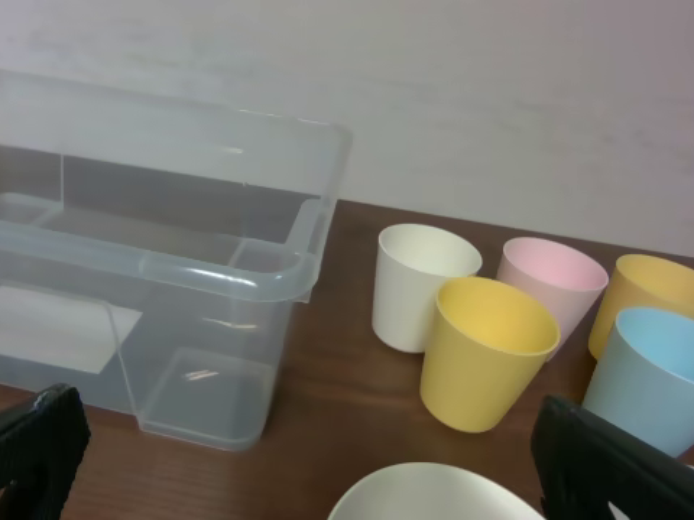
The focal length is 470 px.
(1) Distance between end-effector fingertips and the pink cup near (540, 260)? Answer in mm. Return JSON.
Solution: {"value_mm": 353}
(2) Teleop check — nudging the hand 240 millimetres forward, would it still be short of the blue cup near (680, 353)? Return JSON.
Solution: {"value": false}
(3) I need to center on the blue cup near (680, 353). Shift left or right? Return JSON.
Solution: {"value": "right"}
